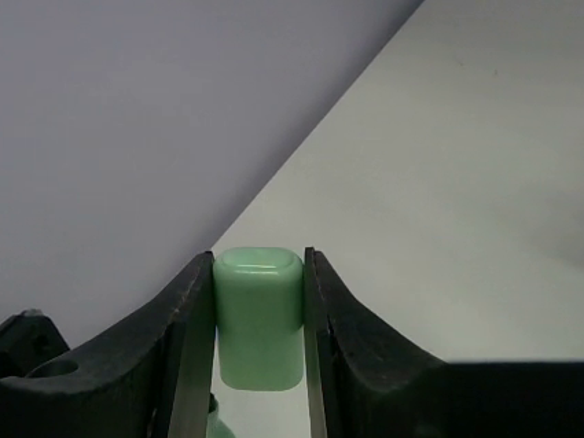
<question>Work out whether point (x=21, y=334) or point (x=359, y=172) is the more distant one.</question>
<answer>point (x=359, y=172)</answer>
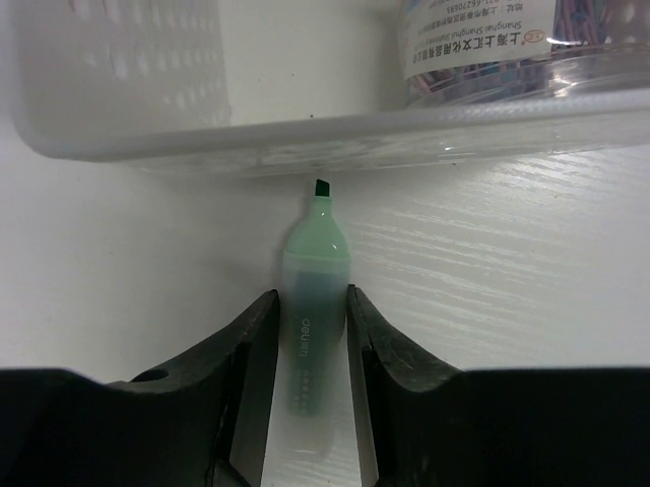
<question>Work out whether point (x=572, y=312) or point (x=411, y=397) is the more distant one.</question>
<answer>point (x=572, y=312)</answer>
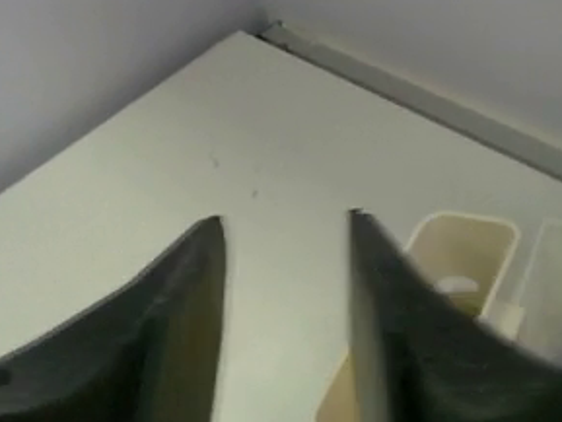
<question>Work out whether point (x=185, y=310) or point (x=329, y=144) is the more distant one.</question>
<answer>point (x=329, y=144)</answer>
